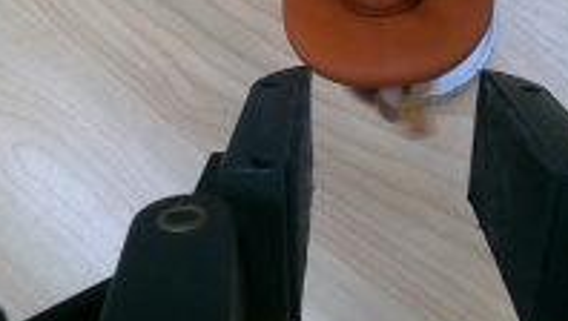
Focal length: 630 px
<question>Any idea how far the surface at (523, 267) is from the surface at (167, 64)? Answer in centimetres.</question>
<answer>19.3 cm</answer>
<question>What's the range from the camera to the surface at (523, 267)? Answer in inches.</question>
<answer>3.3 in</answer>
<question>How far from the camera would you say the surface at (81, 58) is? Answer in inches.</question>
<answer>10.1 in</answer>
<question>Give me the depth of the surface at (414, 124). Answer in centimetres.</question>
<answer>23.1 cm</answer>
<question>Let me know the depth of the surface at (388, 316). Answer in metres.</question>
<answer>0.228 m</answer>
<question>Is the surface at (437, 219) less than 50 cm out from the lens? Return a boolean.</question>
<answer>true</answer>
